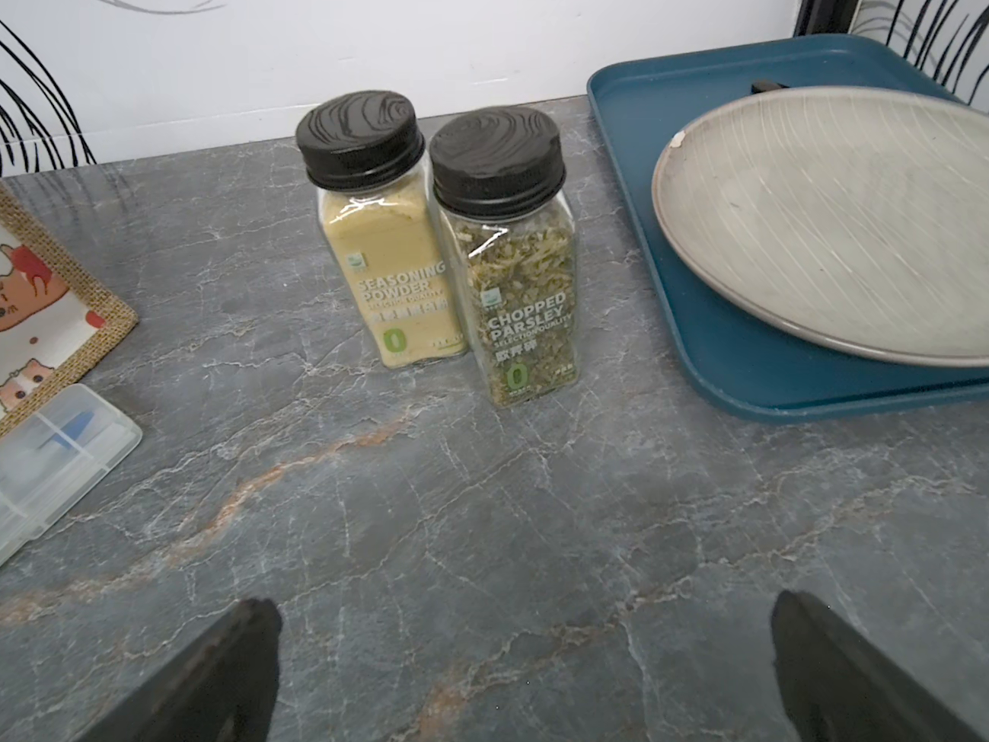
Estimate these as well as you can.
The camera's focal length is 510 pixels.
### Is the grey plate @ 878,219 leftwards compared to the claw?
No

### Need the left-right offset of the blue tray @ 772,377 wrt the fingertips. Report lengths in m.
right by 0.099

### Point the gripper at the grey plate @ 878,219: going by the camera picture, up or down?
up

### Tell me whether the jaws would still fall short of the blue tray @ 772,377 once pushed 0.3 metres along their axis.
No

### Along the approach direction, how far must the gripper still advance to reach the grey plate @ 878,219? Report lengths in m. Just the number.
0.193

